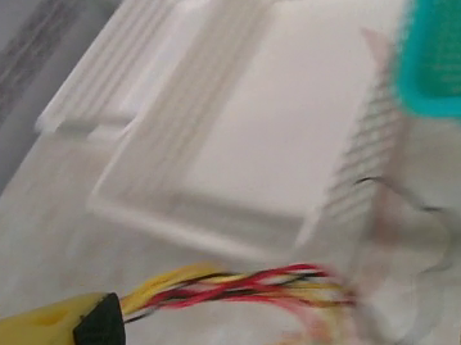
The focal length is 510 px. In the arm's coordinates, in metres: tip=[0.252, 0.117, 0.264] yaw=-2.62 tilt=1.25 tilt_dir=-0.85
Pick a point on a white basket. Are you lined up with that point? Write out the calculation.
White basket: at (218, 172)
Spot straight below the gripper: below the image
Offset right in the image ≈ -0.225 m
Offset up in the image ≈ 0.284 m
Image right, in the arm's axes = (cos(yaw), sin(yaw)) = (cos(-2.62), sin(-2.62)) = (-0.867, -0.498)
Image up, in the arm's axes = (-sin(yaw), cos(yaw)) = (0.498, -0.867)
Move = offset right * image right + offset up * image up = -0.225 * (-0.867, -0.498) + 0.284 * (0.498, -0.867) = (0.337, -0.134) m
New position = tip + move = (0.252, 0.117) + (0.337, -0.134) = (0.589, -0.017) m
Distance to move = sqrt(0.337^2 + (-0.134)^2) = 0.363 m
Lined up (within 0.02 m)? 0.363 >= 0.02, so no
